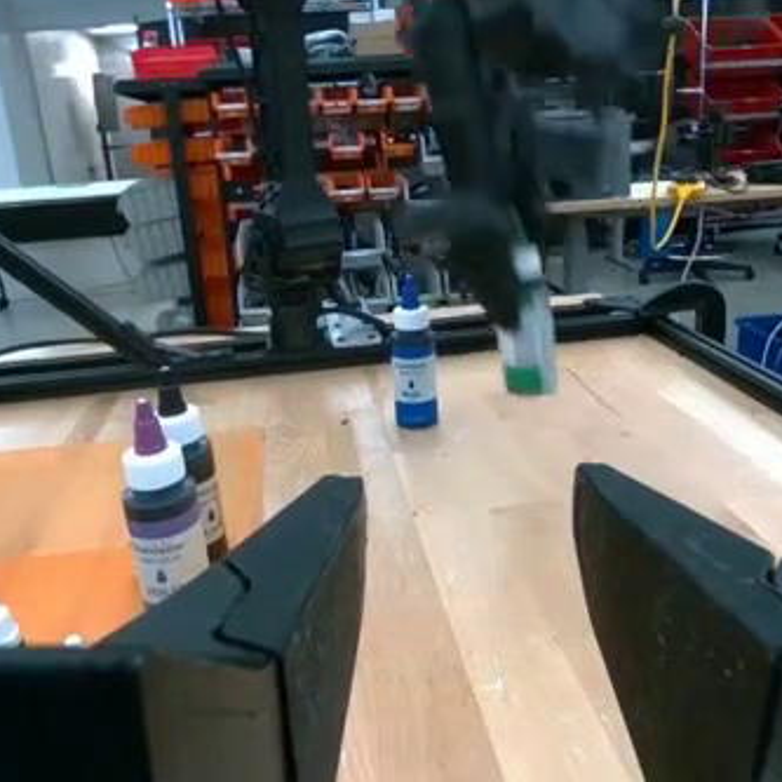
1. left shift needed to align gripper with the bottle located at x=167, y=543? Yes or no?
yes
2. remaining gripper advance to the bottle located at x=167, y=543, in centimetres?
about 21.5 cm
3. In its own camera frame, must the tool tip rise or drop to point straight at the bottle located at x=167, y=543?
down
